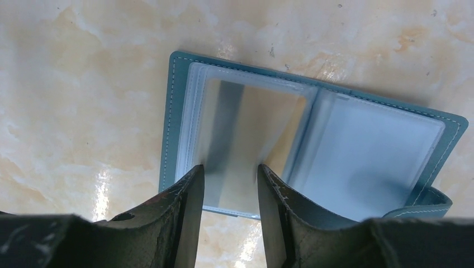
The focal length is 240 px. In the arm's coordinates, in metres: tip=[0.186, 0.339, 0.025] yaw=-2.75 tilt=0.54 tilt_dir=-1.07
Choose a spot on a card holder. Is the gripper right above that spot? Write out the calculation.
Card holder: at (356, 146)
Going straight down, the gripper lands at: (230, 168)
Error right in the picture ≈ 0.069 m
Error up in the picture ≈ 0.020 m
Picture right, in the arm's axes = (cos(yaw), sin(yaw)) = (cos(-2.75), sin(-2.75)) = (-0.924, -0.382)
Picture up, in the arm's axes = (-sin(yaw), cos(yaw)) = (0.382, -0.924)
Move = error right × picture right + error up × picture up = 0.069 × (-0.924, -0.382) + 0.020 × (0.382, -0.924) = (-0.056, -0.045) m
Goal = tip + move = (0.186, 0.339) + (-0.056, -0.045) = (0.130, 0.294) m
Distance to move = √((-0.056)² + (-0.045)²) = 0.072 m
Lined up (within 0.02 m)? 0.072 ≥ 0.02, so no
